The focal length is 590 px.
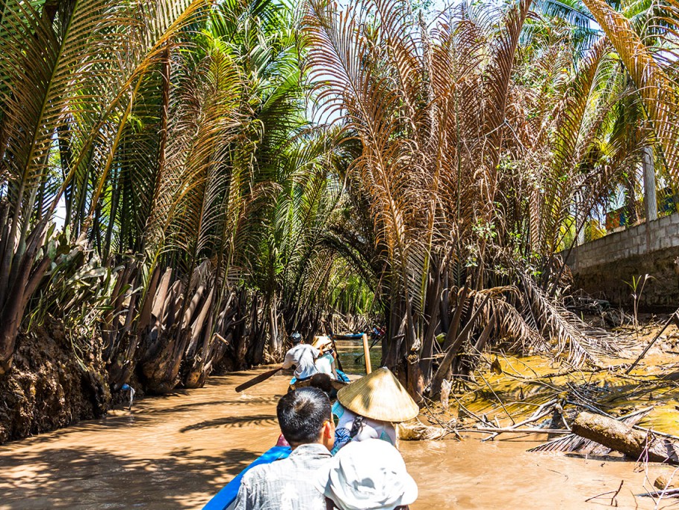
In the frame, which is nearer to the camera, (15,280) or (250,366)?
(15,280)

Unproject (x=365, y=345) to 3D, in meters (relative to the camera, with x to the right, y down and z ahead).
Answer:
(0.32, 1.09, 7.08)

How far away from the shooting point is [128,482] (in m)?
4.56

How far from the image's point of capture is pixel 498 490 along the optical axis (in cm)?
418

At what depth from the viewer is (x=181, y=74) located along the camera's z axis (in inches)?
308

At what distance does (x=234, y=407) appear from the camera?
27.3 feet

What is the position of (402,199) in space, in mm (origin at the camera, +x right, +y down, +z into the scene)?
(720, -639, 6742)

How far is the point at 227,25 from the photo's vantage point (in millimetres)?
10926

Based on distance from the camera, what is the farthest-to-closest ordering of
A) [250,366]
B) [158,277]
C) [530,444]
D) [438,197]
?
[250,366] → [158,277] → [438,197] → [530,444]

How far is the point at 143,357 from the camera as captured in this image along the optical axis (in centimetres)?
870

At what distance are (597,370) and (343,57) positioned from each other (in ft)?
14.4

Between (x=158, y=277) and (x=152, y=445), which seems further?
(x=158, y=277)

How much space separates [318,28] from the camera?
6.24 meters

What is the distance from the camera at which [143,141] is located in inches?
302

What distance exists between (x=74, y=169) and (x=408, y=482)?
184 inches

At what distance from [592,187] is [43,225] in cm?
644

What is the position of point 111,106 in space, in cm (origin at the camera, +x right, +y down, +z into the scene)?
(-218, -142, 558)

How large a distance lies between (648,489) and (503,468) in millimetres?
1084

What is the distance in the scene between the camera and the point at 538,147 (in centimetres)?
765

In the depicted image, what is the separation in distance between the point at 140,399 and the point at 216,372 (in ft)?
13.8

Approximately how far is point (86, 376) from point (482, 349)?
4.92 metres

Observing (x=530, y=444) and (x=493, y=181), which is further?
(x=493, y=181)

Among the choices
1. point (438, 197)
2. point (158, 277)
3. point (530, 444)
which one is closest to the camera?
point (530, 444)
